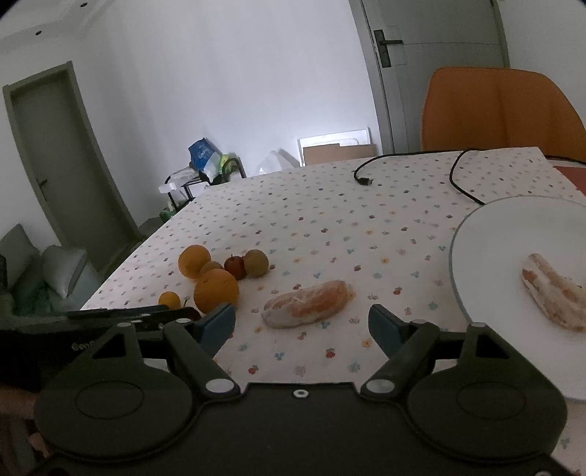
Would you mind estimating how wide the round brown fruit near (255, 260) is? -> Around 0.9 in, I'd say.
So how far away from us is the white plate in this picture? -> Close to 7.2 in.
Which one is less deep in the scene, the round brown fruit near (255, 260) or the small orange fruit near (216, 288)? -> the small orange fruit
